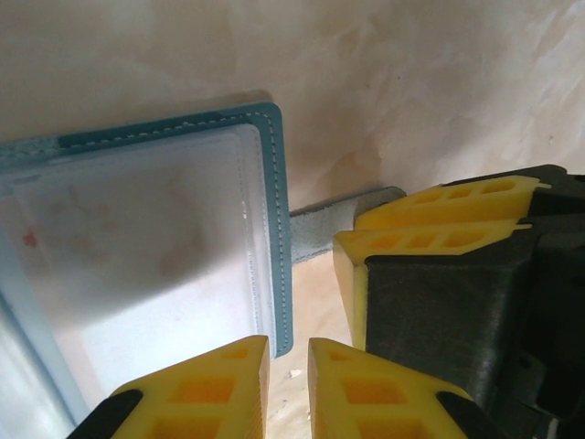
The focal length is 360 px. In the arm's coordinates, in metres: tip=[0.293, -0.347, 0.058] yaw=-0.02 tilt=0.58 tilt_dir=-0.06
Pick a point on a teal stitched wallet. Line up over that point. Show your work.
Teal stitched wallet: pixel (144, 235)
Going straight down, the gripper lands at: (235, 288)
Offset right in the image ≈ -0.025 m
Offset up in the image ≈ 0.027 m
Image right, in the arm's axes = (cos(yaw), sin(yaw)) = (cos(-0.02), sin(-0.02)) = (1.000, -0.020)
Image up, in the arm's axes = (-sin(yaw), cos(yaw)) = (0.020, 1.000)
Move = offset right · image right + offset up · image up = -0.025 · (1.000, -0.020) + 0.027 · (0.020, 1.000) = (-0.024, 0.028) m
Target = tip + move = (0.293, -0.347) + (-0.024, 0.028) = (0.269, -0.319) m
Distance to move = √((-0.024)² + 0.028²) = 0.037 m
Lined up to begin with (within 0.02 m)? 0.037 ≥ 0.02, so no
